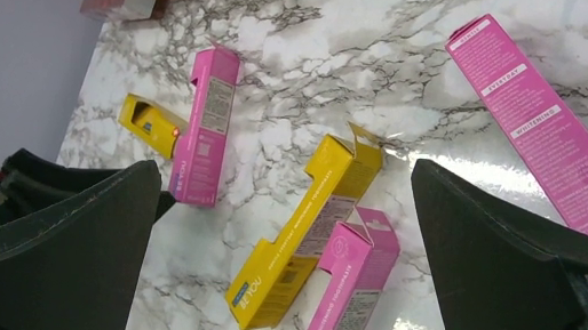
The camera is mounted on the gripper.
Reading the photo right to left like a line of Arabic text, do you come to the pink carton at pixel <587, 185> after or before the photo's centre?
Before
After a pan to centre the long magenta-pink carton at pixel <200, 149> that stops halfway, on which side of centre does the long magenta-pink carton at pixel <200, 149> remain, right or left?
Left
